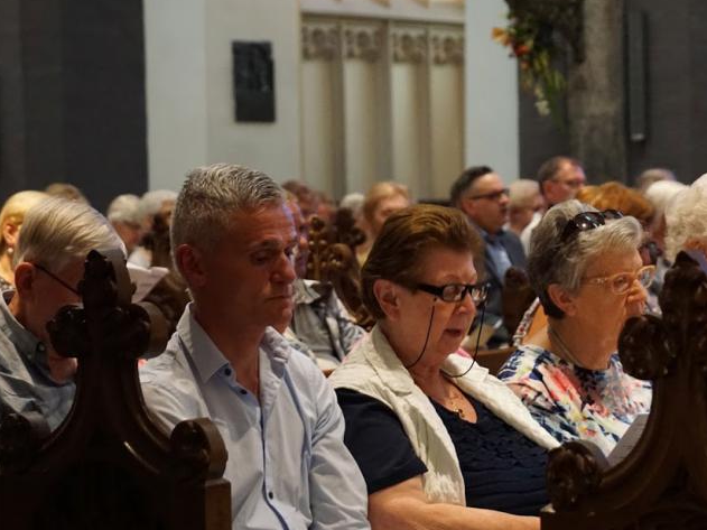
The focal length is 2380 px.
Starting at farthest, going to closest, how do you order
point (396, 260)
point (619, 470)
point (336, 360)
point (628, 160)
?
point (628, 160) → point (336, 360) → point (396, 260) → point (619, 470)

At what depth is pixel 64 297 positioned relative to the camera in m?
5.44

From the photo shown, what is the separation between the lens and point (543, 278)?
21.6ft

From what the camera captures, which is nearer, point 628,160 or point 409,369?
point 409,369

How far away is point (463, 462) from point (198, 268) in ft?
2.99

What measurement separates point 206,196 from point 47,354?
25.7 inches

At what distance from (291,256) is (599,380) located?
1.59 meters

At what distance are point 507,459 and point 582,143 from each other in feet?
38.7

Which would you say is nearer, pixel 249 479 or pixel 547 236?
pixel 249 479

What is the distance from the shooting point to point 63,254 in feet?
17.6

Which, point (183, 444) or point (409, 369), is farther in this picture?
point (409, 369)

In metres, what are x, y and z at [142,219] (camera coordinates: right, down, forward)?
(-1.48, -0.32, 16.81)

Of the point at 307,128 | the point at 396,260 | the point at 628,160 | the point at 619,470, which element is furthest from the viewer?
the point at 307,128

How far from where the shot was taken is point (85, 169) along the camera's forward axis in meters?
19.8

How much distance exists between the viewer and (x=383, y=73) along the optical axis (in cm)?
2902

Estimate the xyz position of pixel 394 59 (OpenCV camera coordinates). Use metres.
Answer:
(0.51, -2.51, 29.19)

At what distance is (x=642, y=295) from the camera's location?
6496mm

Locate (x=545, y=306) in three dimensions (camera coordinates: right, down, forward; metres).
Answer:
(0.53, 0.11, 6.53)

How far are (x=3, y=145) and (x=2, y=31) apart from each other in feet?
3.16

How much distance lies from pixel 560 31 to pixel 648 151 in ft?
3.57

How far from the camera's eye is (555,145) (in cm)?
1843

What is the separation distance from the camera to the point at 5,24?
19.9 meters

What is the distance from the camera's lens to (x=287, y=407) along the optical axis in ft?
16.5
